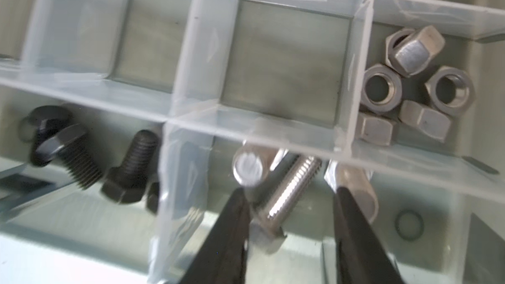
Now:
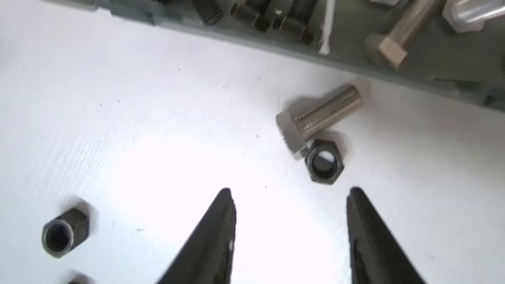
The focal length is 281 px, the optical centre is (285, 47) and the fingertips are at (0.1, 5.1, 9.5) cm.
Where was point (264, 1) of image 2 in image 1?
[138, 170]
